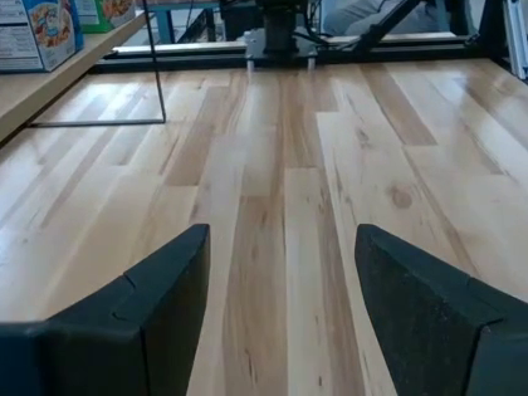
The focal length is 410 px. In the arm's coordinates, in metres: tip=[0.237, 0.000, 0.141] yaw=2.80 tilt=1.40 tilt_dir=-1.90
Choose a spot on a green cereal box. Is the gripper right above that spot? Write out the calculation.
Green cereal box: at (116, 11)
Going straight down, the gripper lands: below the image
Gap right in the image ≈ -0.147 m
Gap up in the image ≈ 0.349 m
Image right, in the arm's axes = (cos(yaw), sin(yaw)) = (cos(2.80), sin(2.80)) = (-0.942, 0.335)
Image up, in the arm's axes = (-sin(yaw), cos(yaw)) = (-0.335, -0.942)
Move = gap right × image right + gap up × image up = -0.147 × (-0.942, 0.335) + 0.349 × (-0.335, -0.942) = (0.022, -0.378) m
New position = tip + move = (0.237, 0.000) + (0.022, -0.378) = (0.259, -0.378) m
Length of the move = √(0.022² + (-0.378)²) = 0.379 m
Lined up (within 0.02 m)? 0.379 ≥ 0.02, so no
